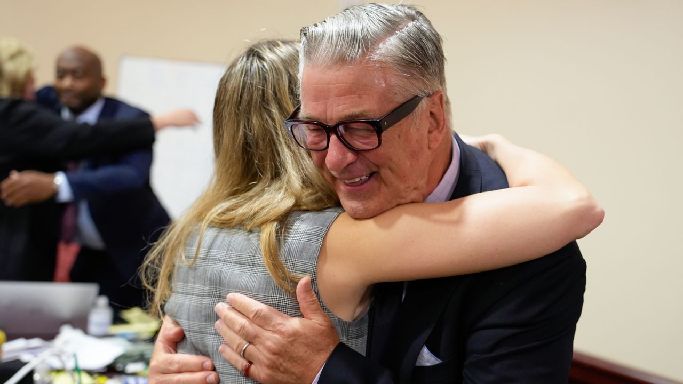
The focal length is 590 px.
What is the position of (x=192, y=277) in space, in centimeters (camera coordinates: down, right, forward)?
(18, -32, 128)

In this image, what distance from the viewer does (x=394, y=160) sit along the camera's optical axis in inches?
45.4

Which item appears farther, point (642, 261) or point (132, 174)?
point (132, 174)

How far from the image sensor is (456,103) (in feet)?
10.7

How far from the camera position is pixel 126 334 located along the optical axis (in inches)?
89.3

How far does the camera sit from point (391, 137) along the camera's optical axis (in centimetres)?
113

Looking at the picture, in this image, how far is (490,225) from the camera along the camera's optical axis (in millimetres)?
1063

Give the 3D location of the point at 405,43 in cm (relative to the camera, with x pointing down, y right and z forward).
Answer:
(-28, 12, 112)

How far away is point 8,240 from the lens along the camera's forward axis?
3.13m

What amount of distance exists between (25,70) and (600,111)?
295 centimetres

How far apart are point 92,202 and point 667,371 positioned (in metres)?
2.96

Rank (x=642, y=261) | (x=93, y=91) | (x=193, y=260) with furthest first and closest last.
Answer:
1. (x=93, y=91)
2. (x=642, y=261)
3. (x=193, y=260)

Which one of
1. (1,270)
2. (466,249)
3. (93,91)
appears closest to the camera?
(466,249)

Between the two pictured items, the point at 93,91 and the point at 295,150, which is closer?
the point at 295,150

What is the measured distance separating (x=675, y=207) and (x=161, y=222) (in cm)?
266

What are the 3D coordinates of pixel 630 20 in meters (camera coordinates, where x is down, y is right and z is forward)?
(-0.73, 1.23, 2.52)

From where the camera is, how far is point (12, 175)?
3119 millimetres

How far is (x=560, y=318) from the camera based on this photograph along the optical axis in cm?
109

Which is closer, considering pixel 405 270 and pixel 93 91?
pixel 405 270

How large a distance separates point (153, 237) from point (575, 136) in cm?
238

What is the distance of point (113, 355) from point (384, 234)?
4.31ft

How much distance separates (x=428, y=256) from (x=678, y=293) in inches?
72.4

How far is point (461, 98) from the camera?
3.24 m
